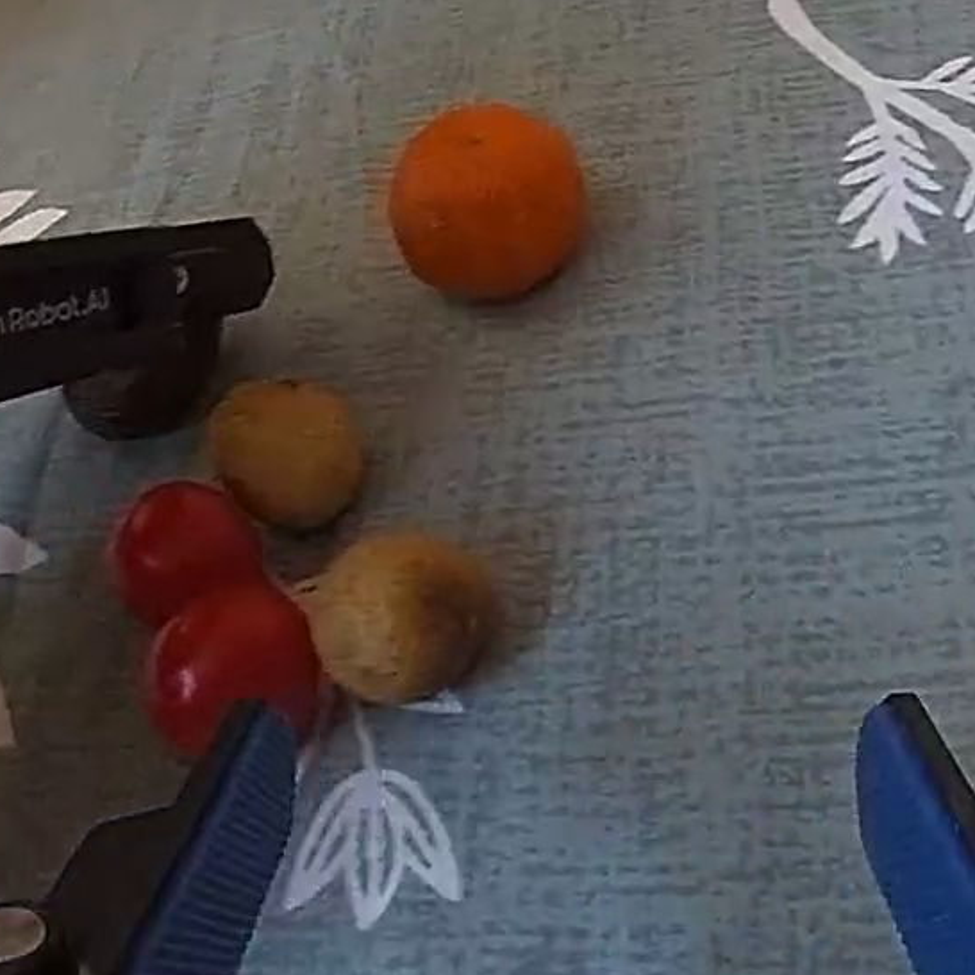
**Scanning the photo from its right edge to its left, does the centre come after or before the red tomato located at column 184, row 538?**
Before.

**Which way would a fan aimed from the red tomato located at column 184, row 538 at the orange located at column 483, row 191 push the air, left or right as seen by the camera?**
Right.

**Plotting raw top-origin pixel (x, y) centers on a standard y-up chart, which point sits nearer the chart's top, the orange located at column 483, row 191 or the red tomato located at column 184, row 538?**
The red tomato.

